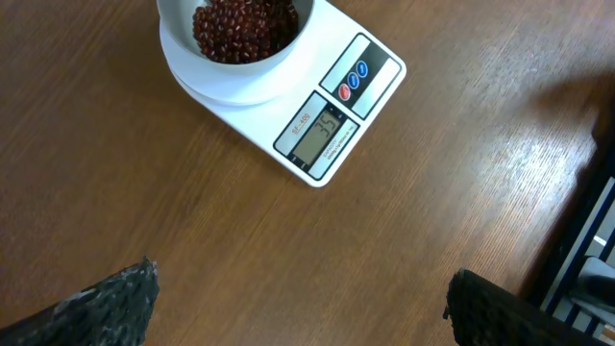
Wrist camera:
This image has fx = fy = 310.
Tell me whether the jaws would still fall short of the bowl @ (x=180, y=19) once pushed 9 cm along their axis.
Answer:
yep
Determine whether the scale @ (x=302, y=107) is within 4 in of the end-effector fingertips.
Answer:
nope
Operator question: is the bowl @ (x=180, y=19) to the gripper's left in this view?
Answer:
yep
